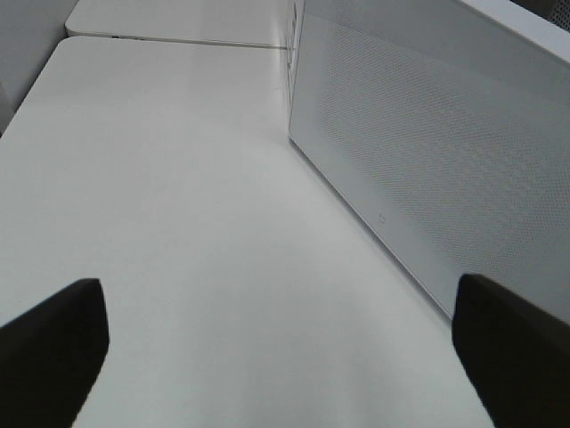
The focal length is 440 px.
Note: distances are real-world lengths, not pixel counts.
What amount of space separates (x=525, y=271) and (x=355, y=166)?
7.75 inches

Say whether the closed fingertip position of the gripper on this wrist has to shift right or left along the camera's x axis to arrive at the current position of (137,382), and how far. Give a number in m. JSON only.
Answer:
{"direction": "left", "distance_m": 0.115}

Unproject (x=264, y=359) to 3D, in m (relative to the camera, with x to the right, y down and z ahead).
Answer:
(-0.015, 0.137, 0.367)

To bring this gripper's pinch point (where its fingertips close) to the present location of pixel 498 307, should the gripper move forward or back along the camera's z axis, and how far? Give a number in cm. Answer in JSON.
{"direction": "back", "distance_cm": 2.0}

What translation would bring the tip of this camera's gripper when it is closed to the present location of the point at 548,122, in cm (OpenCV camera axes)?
(15.7, -7.4, 14.2)

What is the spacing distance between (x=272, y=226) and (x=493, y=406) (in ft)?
1.217

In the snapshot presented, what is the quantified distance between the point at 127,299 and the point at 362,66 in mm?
300

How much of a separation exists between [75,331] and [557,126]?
26.9cm

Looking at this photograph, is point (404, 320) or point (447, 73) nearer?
point (447, 73)

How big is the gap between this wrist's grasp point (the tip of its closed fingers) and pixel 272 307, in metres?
0.290

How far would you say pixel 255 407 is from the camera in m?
0.340

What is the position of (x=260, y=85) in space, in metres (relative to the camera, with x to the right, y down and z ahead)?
(-0.034, -0.164, 0.661)

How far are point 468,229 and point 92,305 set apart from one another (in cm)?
30.3

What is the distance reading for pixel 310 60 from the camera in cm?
47.5

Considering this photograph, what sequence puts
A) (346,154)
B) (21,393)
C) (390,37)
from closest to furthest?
(21,393) < (390,37) < (346,154)

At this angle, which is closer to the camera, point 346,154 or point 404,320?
point 404,320

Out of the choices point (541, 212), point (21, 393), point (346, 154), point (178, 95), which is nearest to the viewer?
point (21, 393)

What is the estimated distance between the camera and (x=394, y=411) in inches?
13.56

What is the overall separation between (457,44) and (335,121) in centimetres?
18.4

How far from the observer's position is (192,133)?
0.575 meters

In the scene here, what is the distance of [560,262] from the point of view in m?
0.284

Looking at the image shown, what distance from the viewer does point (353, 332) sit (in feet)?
1.275

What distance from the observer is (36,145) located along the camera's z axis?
54.2 cm

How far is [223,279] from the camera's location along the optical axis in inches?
16.53

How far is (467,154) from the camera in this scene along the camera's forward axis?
1.063 feet

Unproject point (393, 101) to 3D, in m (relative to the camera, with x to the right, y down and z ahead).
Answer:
(0.094, -0.080, 0.377)
